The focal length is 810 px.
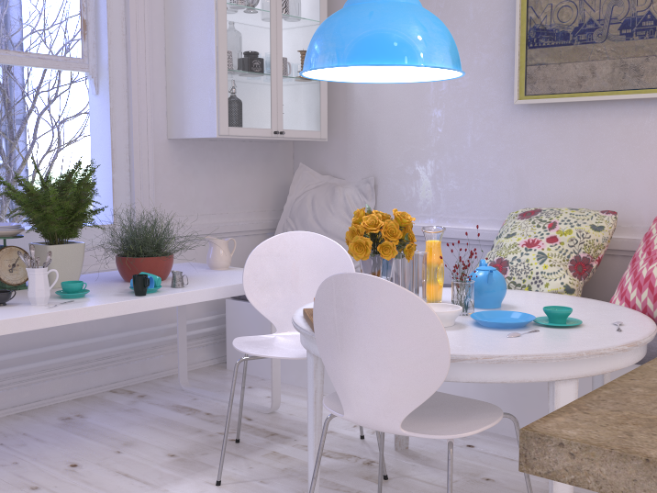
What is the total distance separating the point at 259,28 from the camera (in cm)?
418

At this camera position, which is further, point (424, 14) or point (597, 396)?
point (424, 14)

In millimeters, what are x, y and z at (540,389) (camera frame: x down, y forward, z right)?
(566, 3183, 841)

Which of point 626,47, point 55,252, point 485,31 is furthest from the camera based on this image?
point 485,31

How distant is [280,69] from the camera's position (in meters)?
4.31

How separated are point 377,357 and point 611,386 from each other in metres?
1.06

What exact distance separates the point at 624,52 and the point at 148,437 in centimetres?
262

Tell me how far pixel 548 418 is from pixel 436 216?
352 centimetres

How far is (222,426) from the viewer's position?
3.47 metres

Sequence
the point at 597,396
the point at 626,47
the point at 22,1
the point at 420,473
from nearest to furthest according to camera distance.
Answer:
the point at 597,396 → the point at 420,473 → the point at 626,47 → the point at 22,1

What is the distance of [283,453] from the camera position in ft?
10.3

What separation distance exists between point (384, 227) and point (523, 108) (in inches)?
67.6

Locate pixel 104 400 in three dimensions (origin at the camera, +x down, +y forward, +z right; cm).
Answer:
(72, 386, -105)

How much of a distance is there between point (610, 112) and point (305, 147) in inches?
75.0

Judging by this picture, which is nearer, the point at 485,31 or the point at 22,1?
the point at 22,1

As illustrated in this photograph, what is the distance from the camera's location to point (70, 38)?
13.1ft

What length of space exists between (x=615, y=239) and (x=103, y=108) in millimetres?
2550

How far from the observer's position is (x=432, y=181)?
434 centimetres

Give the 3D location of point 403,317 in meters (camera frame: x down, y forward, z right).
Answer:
(0.17, 1.96, 0.18)

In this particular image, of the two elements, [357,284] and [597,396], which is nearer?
[597,396]

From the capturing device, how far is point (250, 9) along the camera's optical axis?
4.13 m

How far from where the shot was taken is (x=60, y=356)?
390 centimetres

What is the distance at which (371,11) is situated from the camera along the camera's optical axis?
8.47 feet
